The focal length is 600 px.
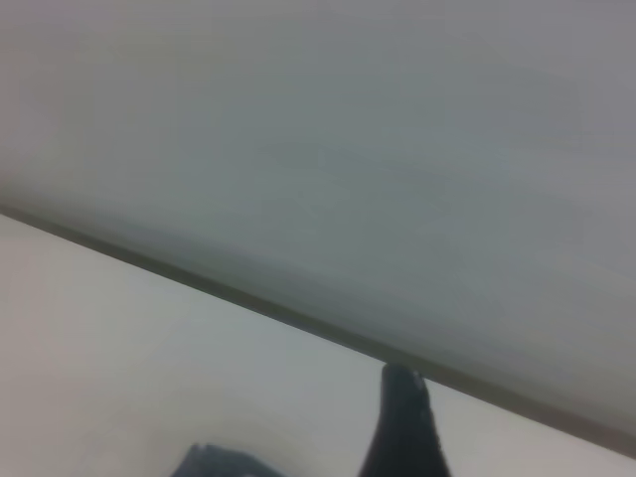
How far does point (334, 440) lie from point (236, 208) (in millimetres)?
295

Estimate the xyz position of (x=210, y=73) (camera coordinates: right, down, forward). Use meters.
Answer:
(-0.096, -0.160, 0.568)

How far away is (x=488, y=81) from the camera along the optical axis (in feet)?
1.477

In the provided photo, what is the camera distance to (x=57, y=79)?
685 millimetres

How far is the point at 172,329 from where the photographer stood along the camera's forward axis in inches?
31.36

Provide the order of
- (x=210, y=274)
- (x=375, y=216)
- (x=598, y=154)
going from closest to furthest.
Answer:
(x=598, y=154), (x=375, y=216), (x=210, y=274)

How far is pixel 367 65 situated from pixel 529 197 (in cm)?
17.9

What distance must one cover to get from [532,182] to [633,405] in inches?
12.73

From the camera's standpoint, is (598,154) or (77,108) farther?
(77,108)

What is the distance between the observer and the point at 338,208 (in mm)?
648

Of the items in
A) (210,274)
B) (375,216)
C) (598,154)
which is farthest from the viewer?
(210,274)

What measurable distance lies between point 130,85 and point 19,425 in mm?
423

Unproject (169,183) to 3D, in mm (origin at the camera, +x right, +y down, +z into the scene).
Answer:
(-179, -76, 757)

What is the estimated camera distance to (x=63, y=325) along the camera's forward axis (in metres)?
0.816

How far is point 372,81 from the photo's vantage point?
1.627 feet

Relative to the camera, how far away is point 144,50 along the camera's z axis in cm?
58.2

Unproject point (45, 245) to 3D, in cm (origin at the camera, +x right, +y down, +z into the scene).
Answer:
(-39.9, 0.3, 91.0)

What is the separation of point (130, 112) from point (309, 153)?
21.9 cm

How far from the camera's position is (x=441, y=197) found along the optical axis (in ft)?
1.859

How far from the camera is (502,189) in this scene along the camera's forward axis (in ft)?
1.731

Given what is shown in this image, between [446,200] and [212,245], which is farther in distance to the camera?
[212,245]

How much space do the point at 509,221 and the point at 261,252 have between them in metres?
0.344
